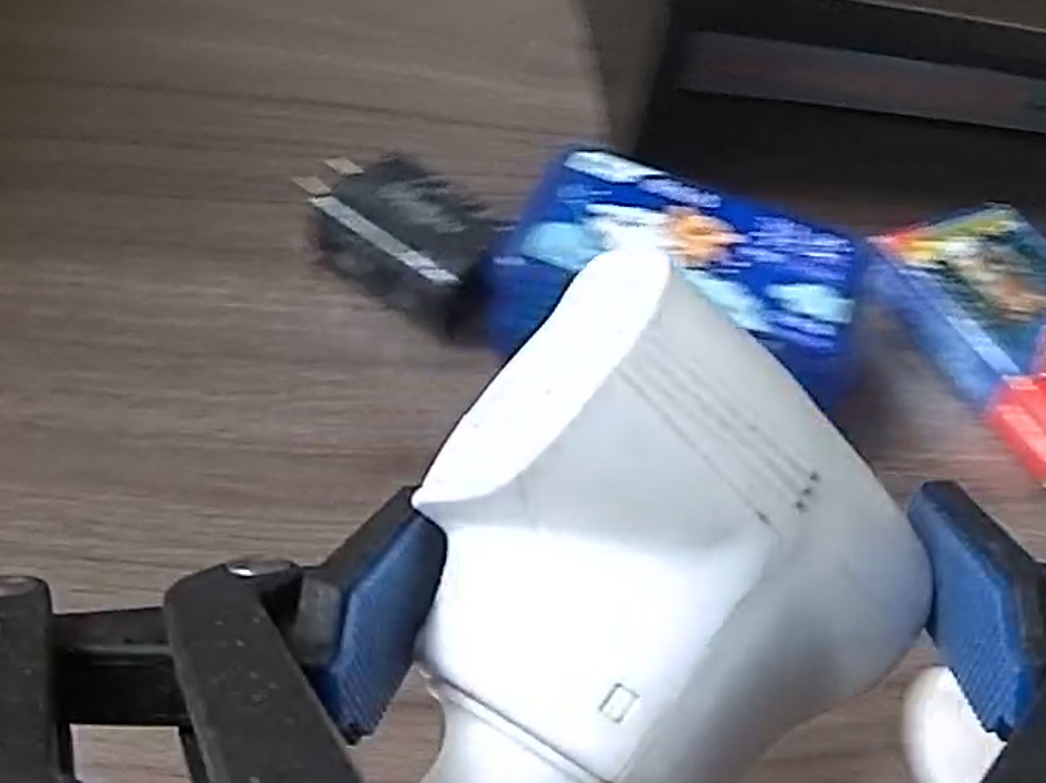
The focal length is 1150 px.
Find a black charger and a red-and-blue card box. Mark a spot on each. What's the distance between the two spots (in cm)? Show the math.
Black charger: pixel (393, 233), depth: about 28.4 cm
Red-and-blue card box: pixel (1032, 357), depth: about 30.8 cm
Gap across the image: about 17.4 cm
Depth gap = 30.8 - 28.4 = 2.4 cm
Distance = sqrt(gap across the image^2 + depth gap^2) = sqrt(17.4^2 + 2.4^2) = 17.6 cm
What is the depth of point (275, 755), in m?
0.070
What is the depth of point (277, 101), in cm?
34.8
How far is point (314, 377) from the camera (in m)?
0.269
